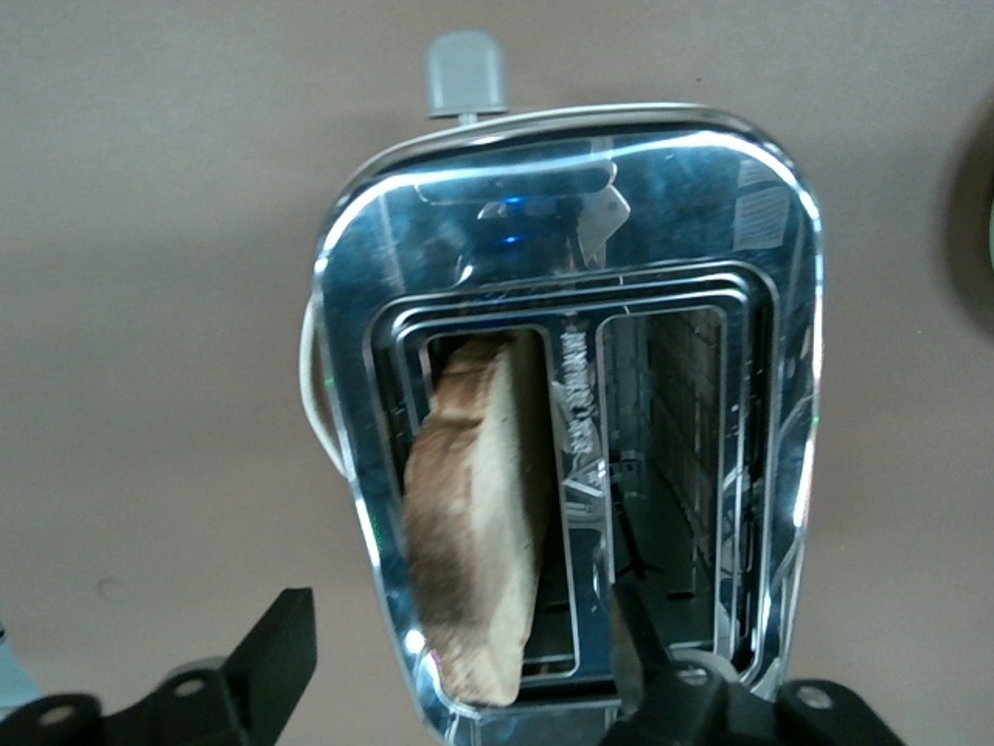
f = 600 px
Measure the sideways offset of the toaster located at (640,237) from the jaws. Reply in plain English.
4.8cm right to line up with the toaster located at (640,237).

How much more must the gripper move forward for its fingers to be level with the toaster located at (640,237)? Reply in plain English.
About 0.8cm along the axis.

Up or down, going by the wrist camera, to point the end effector at the bread located at (482,490)? Reply in plain English.
Move the hand up.

Does the robot need to move its hand up or down, as its camera sees things, to point at the toaster located at (640,237)? Reply in plain English.
Up in the wrist-cam view.

